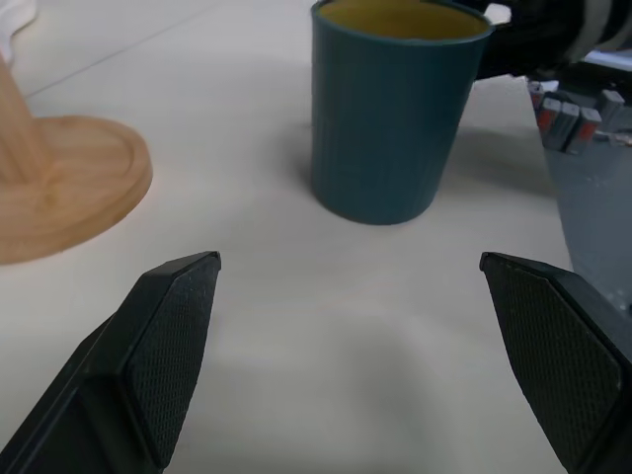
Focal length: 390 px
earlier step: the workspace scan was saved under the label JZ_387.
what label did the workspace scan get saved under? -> the scan was saved under JZ_387.
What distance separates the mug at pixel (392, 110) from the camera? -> The picture puts the mug at pixel (392, 110) at a depth of 16.4 centimeters.
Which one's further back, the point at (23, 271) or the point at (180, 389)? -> Measured from the camera, the farther of the point at (23, 271) and the point at (180, 389) is the point at (23, 271).
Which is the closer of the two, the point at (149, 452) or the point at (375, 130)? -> From the camera's viewpoint, the closer of the point at (149, 452) and the point at (375, 130) is the point at (149, 452).
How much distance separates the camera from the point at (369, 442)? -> From the lens, the point at (369, 442) is about 12.3 centimeters away.
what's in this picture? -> a gripper's two black fingers are open over a white table, with a dark teal cup with a yellow inside, another dark gripper or arm at the cup's edge, and a round wooden base off to the left.
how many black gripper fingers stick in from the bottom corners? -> two of them
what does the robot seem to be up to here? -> it looks like it's handling the cup on the table, maybe near a wooden stand.
